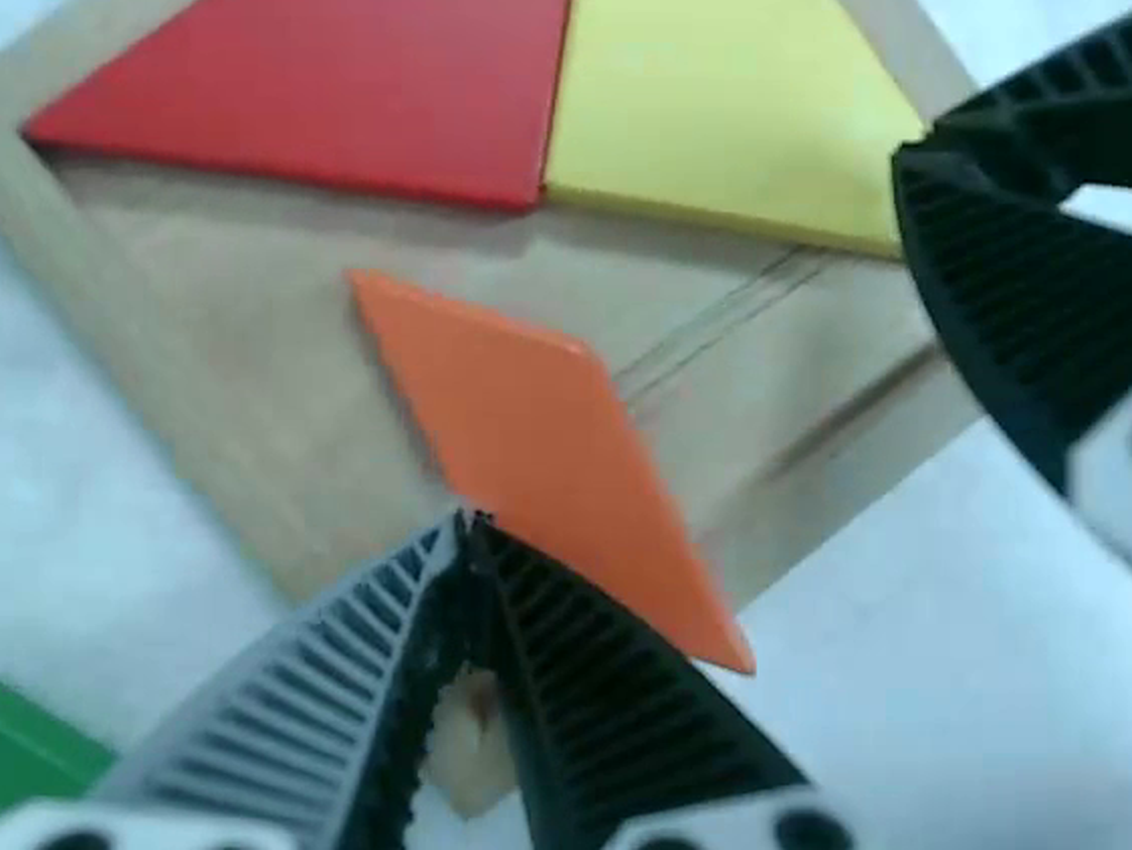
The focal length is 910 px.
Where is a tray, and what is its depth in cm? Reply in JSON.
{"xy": [138, 356], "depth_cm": 12.7}
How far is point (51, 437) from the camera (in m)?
0.13
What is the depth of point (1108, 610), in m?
0.14
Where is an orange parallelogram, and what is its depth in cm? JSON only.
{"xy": [531, 435], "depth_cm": 12.9}
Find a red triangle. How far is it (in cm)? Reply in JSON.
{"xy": [370, 43], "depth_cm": 12.4}
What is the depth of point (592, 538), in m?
0.13
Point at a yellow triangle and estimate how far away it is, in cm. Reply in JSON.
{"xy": [711, 85], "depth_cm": 12.7}
